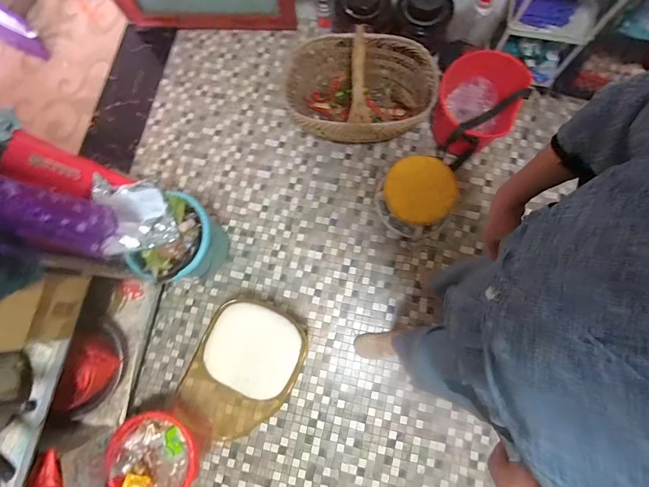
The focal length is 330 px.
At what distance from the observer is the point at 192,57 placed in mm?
1523

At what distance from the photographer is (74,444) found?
1090 millimetres

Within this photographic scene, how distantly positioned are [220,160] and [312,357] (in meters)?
0.901

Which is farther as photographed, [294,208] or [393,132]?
[294,208]

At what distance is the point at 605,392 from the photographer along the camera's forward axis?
0.233 metres

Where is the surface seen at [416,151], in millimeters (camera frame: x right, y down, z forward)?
(375, -375, 1358)

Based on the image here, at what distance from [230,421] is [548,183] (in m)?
1.248

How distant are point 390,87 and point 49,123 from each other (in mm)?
1518

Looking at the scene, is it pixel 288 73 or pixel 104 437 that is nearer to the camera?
pixel 104 437

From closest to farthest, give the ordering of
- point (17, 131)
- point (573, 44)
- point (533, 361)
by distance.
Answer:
point (533, 361) → point (17, 131) → point (573, 44)

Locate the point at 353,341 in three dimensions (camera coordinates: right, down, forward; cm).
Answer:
(11.1, 37.1, 127.3)

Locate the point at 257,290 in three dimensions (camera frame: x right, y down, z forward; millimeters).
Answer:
(-265, 184, 1324)

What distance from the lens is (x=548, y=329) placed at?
286 millimetres

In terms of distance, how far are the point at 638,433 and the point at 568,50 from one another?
133.8 centimetres

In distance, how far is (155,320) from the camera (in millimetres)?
1332

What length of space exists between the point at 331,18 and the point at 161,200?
2.886 ft

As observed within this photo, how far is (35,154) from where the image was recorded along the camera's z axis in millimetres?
932

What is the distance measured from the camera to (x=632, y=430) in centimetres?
21.6

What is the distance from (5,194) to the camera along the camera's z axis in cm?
59.9

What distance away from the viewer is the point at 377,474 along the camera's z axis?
1.193 metres

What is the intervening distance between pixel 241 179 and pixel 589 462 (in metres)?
1.362

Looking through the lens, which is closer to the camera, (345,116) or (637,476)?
(637,476)

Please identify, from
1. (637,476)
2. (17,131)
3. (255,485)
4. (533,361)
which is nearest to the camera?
(637,476)
